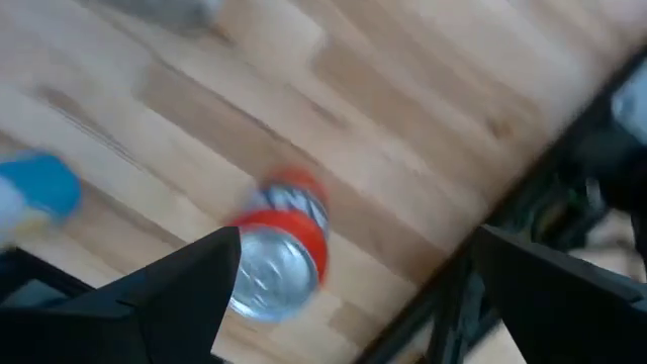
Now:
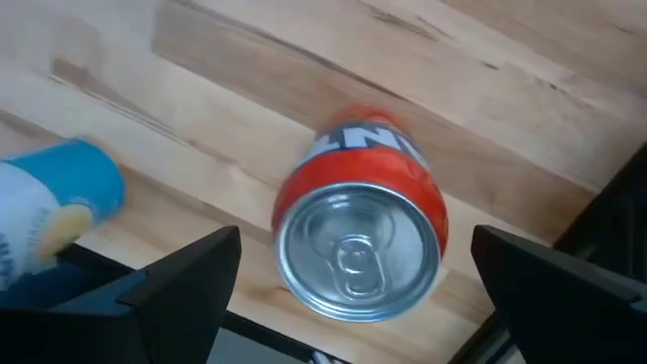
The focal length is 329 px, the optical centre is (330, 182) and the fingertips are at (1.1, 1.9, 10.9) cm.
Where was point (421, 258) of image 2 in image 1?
[306, 280]
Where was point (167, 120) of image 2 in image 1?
[131, 149]
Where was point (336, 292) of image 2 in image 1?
[249, 298]
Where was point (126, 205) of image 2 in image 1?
[75, 214]
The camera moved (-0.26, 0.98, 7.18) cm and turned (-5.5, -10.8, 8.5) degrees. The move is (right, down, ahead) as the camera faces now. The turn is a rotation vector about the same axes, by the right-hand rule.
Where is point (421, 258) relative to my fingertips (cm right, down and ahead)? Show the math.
Match in image 1: (306, 280)
Lens distortion: small
Without the rotation = (306, 280) rotated by (5.5, 10.8, -8.5) degrees = (380, 245)
Disparity in x = 380 - 421 = -41 px
Pixels from centre = 380 - 330 = 50 px
Depth = (focal length * move right - pixels from centre * move ahead) / disparity = (329 * (-0.26) - 50 * 7.18) / (-41) = (-85.54 - 359) / (-41) = -444.54 / (-41) = 10.8 cm
Right of the camera = (x - centre x) * depth / focal length = (421 - 330) * 10.8 / 329 = 3.0 cm
Down from the camera = (y - centre y) * depth / focal length = (258 - 182) * 10.8 / 329 = 2.5 cm
From the fingertips = (right, down, depth) - fingertips = (3.0, 2.5, 10.8) - (1.1, 1.9, 10.9) = (1.9, 0.6, -0.1) cm
Between the fingers? yes
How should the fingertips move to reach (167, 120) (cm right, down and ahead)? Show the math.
Match in image 1: (131, 149)
Lens distortion: small
Without the rotation = (131, 149) rotated by (5.5, 10.8, -8.5) degrees = (202, 144)
Disparity in x = 202 - 167 = 35 px
Pixels from centre = 202 - 330 = -128 px
Depth = (focal length * move right - pixels from centre * move ahead) / disparity = (329 * (-0.26) - (-128) * 7.18) / 35 = (-85.54 - (-919.04)) / 35 = 833.5 / 35 = 23.8 cm
Right of the camera = (x - centre x) * depth / focal length = (167 - 330) * 23.8 / 329 = -11.8 cm
Down from the camera = (y - centre y) * depth / focal length = (120 - 182) * 23.8 / 329 = -4.5 cm
From the fingertips = (right, down, depth) - fingertips = (-11.8, -4.5, 23.8) - (1.1, 1.9, 10.9) = (-12.9, -6.4, 12.9) cm
Between the fingers? no
